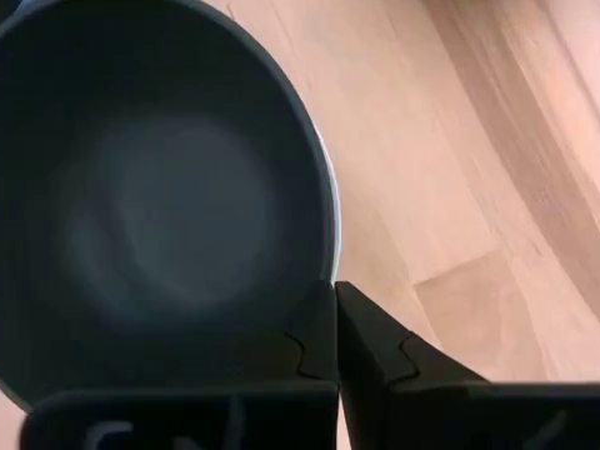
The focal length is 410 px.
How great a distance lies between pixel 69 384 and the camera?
0.478 ft

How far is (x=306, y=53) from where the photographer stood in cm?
21.5

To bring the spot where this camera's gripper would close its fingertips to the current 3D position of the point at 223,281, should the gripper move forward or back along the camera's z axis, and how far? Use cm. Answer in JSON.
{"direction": "forward", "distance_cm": 6.3}

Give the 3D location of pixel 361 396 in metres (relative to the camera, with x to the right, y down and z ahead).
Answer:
(0.012, 0.032, 0.076)

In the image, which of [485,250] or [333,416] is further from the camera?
[485,250]

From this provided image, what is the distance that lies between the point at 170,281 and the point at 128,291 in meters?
0.02

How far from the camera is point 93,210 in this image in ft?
0.57

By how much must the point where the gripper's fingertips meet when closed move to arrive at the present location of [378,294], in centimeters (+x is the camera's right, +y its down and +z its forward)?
(3.0, 1.7, 10.2)

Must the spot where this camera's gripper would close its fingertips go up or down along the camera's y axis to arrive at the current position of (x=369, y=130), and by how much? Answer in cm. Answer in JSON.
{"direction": "up", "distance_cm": 6.9}

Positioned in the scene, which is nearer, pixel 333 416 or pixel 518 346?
pixel 333 416

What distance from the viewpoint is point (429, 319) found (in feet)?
0.68

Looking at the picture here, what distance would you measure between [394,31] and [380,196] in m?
0.09

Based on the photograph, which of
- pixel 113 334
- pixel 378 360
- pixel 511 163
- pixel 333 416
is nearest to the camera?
pixel 333 416

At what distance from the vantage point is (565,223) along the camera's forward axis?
0.20 meters

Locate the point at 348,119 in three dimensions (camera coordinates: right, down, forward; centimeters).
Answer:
(2.5, -5.5, 21.2)

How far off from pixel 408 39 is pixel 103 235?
0.18m

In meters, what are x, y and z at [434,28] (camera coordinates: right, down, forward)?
(0.069, -0.101, 0.206)

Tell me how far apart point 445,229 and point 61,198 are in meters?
0.18

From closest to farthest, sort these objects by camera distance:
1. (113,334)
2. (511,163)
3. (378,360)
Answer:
(378,360), (113,334), (511,163)

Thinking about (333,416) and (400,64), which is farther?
(400,64)

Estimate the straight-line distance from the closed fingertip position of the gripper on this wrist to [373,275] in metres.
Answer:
0.11

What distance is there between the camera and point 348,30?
212mm

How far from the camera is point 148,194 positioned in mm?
175

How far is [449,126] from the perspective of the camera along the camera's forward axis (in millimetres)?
206

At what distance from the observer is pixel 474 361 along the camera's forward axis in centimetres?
20.5

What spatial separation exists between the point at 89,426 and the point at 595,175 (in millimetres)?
233

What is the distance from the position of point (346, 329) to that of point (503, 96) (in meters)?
0.17
